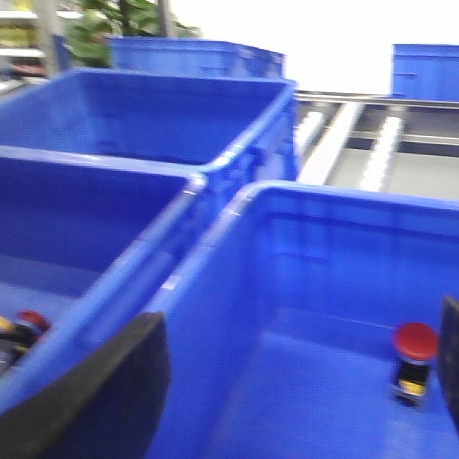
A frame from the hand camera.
Input: What depth does the camera see the red button @ (414,338) at in millimetres?
Output: about 423 mm
Input: The red button @ (414,338), left or right of the fingertips, and how much in millimetres?
Output: right 99 mm
